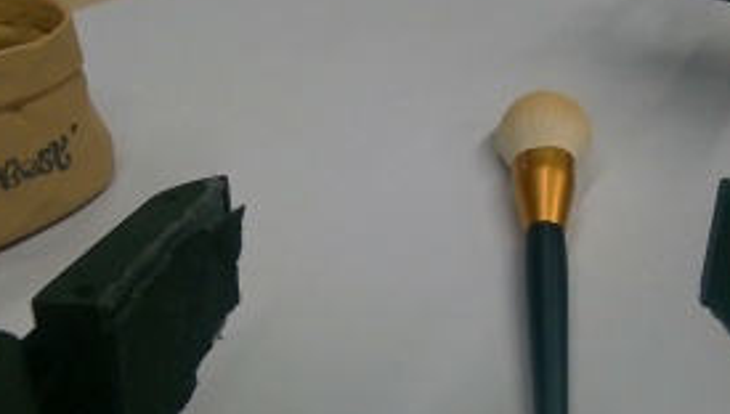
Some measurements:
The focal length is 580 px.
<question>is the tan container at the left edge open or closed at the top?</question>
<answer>open at the top</answer>
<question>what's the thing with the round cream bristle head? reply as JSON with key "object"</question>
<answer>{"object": "makeup brush"}</answer>
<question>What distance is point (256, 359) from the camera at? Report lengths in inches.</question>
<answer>8.2</answer>
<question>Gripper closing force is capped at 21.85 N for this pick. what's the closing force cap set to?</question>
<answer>21.85 N</answer>
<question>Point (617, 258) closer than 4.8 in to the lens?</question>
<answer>No</answer>
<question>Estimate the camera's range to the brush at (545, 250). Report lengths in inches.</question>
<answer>8.8</answer>
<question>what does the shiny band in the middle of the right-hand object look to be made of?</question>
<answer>It looks like gold-coloured metal.</answer>
